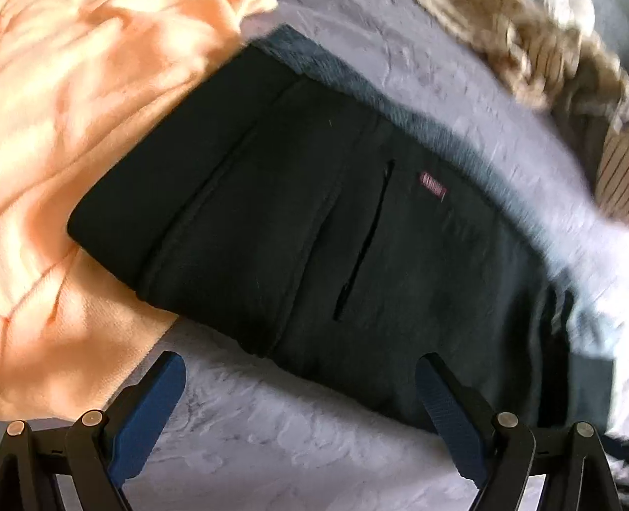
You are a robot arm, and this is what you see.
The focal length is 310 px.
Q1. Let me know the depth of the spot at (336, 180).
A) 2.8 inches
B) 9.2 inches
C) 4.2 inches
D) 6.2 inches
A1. D

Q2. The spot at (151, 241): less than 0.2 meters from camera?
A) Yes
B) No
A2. A

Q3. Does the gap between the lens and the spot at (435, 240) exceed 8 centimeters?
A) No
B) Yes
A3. B

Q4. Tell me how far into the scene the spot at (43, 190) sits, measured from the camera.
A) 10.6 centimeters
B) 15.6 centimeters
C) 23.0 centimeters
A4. A

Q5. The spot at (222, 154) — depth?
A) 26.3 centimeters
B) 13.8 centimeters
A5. B

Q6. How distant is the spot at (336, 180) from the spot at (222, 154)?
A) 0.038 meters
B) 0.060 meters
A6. B

